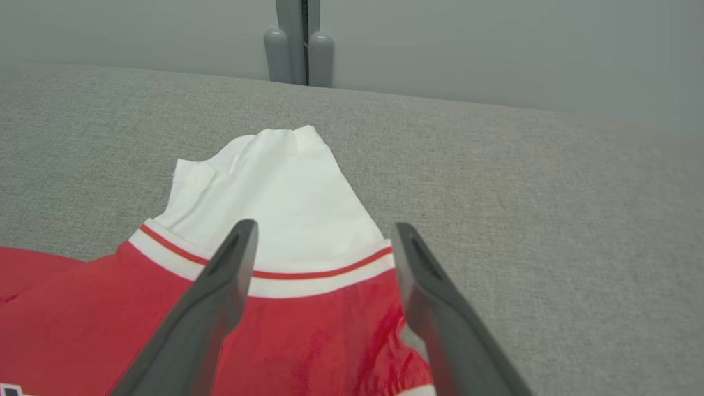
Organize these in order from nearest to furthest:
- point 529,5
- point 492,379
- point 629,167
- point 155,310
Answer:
1. point 492,379
2. point 155,310
3. point 629,167
4. point 529,5

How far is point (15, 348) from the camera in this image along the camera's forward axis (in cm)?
14.7

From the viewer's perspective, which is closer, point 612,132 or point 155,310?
point 155,310

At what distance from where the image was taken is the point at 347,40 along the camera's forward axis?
0.529 metres

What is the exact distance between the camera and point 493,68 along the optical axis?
537 millimetres

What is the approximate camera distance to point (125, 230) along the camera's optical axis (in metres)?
0.196

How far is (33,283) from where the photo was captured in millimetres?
165

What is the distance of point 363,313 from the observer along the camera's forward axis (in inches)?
6.71

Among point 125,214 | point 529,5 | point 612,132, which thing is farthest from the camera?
point 529,5

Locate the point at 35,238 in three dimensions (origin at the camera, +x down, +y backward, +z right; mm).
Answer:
(24, -187, -191)

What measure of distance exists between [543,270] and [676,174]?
0.161 m

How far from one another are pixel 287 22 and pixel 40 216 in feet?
1.426

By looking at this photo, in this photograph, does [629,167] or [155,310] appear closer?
[155,310]

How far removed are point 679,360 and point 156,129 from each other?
14.32 inches

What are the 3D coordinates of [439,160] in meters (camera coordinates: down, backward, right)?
(-0.027, -0.251, 0.062)

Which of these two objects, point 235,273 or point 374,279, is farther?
point 374,279

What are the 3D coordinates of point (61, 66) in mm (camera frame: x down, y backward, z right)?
(-124, -298, -273)

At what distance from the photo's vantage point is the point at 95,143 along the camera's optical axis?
234mm

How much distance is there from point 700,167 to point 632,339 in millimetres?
184

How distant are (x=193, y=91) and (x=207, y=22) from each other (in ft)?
1.022

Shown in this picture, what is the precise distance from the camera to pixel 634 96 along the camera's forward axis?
0.544 metres

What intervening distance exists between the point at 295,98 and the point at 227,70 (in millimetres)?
370

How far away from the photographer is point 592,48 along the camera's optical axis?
0.493m
